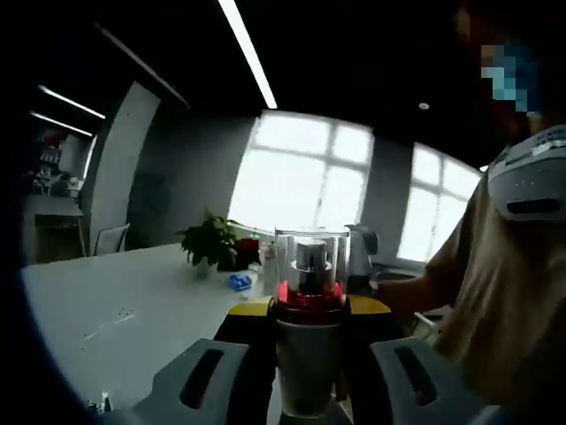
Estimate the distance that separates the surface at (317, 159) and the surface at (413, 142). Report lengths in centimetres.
147 centimetres

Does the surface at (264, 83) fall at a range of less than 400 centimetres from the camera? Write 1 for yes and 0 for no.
1

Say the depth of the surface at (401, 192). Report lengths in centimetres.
226 centimetres

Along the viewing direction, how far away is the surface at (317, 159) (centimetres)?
240 centimetres

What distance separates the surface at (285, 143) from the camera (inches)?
96 inches

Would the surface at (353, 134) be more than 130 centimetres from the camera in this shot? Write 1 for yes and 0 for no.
1

